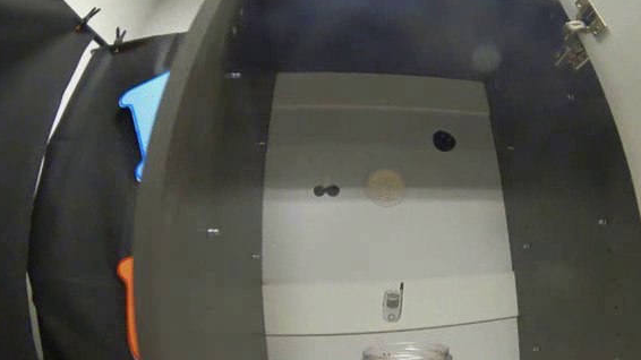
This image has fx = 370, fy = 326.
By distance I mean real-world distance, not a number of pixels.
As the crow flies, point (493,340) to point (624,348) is 228 mm.
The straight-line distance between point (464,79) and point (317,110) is 252 mm.
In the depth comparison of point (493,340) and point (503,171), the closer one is point (493,340).
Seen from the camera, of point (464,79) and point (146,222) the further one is point (464,79).
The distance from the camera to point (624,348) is 198 mm.
